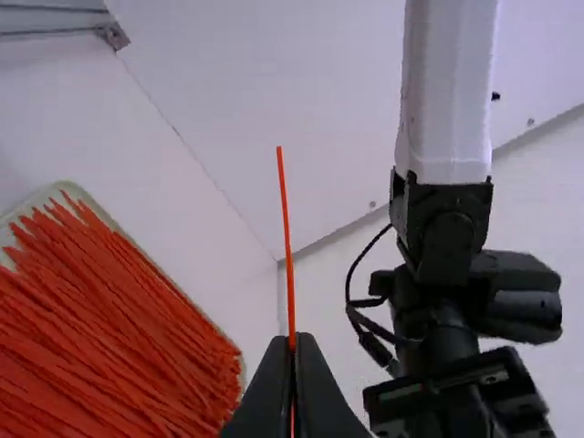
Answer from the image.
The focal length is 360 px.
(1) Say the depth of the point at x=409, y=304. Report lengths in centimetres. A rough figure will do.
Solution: 28
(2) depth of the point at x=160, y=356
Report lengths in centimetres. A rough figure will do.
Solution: 40
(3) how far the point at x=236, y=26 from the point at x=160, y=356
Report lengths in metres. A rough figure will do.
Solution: 0.61
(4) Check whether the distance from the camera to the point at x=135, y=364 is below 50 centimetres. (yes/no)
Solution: yes
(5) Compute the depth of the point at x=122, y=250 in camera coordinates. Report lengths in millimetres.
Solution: 440
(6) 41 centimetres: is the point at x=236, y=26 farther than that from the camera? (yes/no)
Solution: yes
